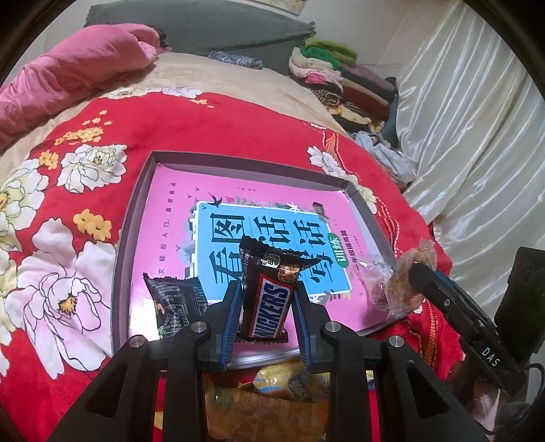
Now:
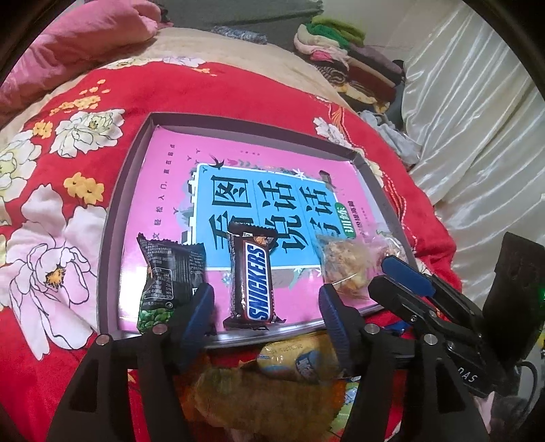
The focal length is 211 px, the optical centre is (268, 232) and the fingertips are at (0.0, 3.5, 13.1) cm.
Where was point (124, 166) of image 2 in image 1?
[130, 206]
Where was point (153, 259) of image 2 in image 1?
[165, 297]
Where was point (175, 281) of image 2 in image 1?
[187, 314]
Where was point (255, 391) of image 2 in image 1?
[252, 407]
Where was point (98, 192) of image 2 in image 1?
[107, 229]
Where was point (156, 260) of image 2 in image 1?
[169, 298]
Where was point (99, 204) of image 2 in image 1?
[108, 241]
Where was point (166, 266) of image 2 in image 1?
[178, 302]
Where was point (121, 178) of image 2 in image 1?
[128, 217]
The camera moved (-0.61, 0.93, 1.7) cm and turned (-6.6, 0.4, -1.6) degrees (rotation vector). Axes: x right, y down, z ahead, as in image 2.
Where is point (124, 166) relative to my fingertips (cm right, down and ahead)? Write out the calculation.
Match in image 1: (130, 206)
Lens distortion: too large to triangulate
Depth ≈ 13.6 cm
Right of the camera ≈ -11.7 cm
Down from the camera ≈ -5.5 cm
Offset = (right, down, depth) - fingertips = (-11.7, -5.5, 13.6) - (0.0, 3.5, 13.1) = (-11.7, -9.0, 0.5) cm
Between the fingers? no
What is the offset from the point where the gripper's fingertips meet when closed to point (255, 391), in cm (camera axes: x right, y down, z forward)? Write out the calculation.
Match in image 1: (252, 407)
Lens distortion: too large to triangulate
Depth ≈ 9.0 cm
Right of the camera ≈ -0.7 cm
Down from the camera ≈ 8.5 cm
Offset = (right, down, depth) - fingertips = (-0.7, 8.5, 9.0) - (0.0, 3.5, 13.1) = (-0.7, 5.0, -4.1) cm
Between the fingers? no
